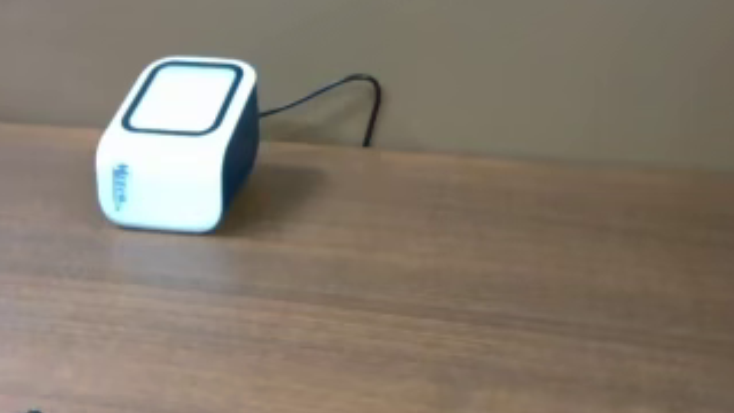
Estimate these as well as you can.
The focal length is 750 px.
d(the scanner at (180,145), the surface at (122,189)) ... 0.049 meters
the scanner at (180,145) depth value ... 0.495 meters
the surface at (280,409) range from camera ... 0.363 meters
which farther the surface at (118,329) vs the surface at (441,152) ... The surface at (441,152)
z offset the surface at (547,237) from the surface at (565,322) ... 0.081 meters
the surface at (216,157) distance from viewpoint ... 0.489 meters
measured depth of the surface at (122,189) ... 0.503 meters
